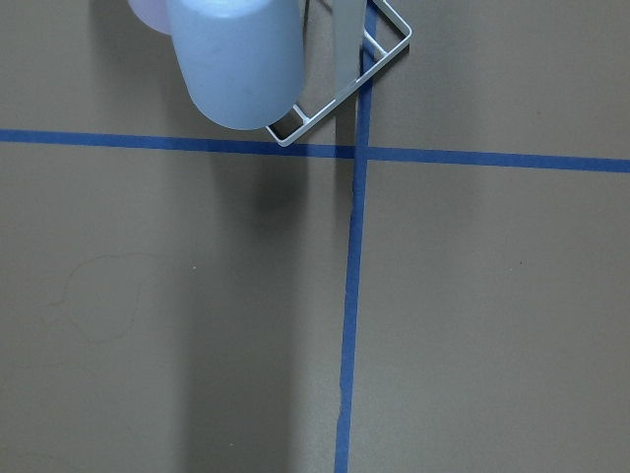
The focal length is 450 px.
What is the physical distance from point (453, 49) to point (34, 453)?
0.463 meters

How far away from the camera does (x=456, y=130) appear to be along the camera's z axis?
0.354 m

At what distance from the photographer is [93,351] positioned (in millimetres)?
364

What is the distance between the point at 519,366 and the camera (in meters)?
0.345

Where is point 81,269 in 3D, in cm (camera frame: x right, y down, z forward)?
(-18.9, 2.8, 36.7)

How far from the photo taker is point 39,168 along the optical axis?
37.1cm

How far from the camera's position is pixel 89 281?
366 millimetres

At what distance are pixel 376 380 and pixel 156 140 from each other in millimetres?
259

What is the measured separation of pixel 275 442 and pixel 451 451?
0.135 meters

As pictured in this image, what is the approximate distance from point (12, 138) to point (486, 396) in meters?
0.432

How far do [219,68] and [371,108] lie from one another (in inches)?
6.18

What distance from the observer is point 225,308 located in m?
0.359

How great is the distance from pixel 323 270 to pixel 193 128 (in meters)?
0.154

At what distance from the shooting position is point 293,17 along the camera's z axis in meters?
0.233

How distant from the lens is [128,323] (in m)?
0.363

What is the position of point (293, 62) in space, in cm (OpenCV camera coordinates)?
(-1.2, -9.9, 26.0)

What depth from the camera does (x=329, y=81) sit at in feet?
1.184

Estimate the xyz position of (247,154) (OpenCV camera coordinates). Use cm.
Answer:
(-5.4, -6.4, 36.2)
